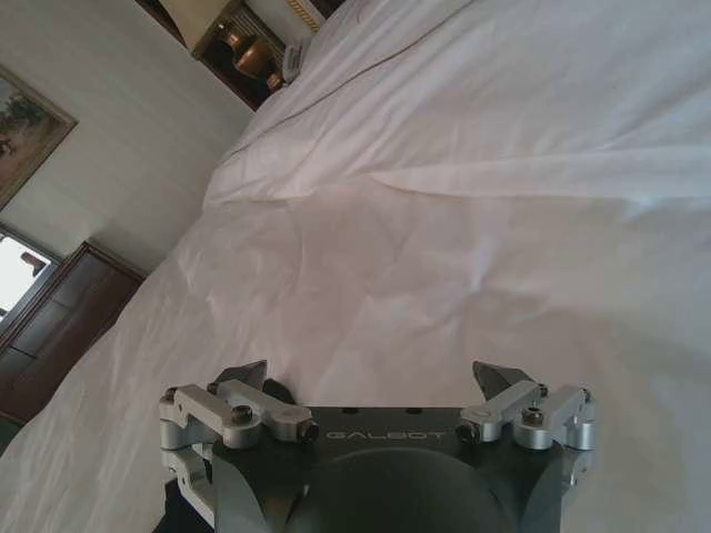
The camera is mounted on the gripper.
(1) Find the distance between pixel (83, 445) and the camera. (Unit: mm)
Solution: 787
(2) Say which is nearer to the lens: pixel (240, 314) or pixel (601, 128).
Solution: pixel (601, 128)
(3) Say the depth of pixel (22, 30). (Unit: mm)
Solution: 2801
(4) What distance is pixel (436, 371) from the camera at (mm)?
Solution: 307
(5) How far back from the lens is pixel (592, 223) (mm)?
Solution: 271
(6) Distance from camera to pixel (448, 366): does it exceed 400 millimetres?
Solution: No.
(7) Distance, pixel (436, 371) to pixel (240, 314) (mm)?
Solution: 397
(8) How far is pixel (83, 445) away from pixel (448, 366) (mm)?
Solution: 779
